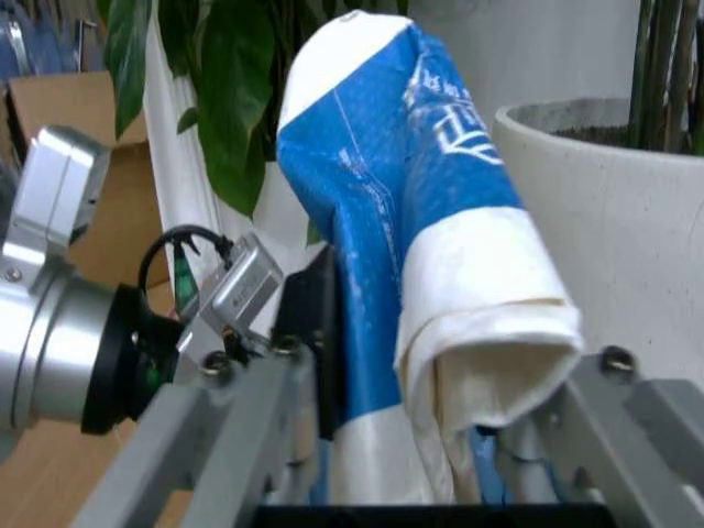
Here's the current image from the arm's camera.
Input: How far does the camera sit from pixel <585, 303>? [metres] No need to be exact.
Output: about 0.33 metres
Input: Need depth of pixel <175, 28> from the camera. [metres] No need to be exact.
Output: about 0.86 metres
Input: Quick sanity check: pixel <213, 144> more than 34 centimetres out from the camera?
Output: yes
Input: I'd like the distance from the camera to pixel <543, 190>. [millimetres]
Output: about 348 millimetres
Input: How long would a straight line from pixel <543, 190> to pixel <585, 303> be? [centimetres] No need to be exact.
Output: about 9 centimetres
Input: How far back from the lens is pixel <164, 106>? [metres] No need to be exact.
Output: about 1.01 metres
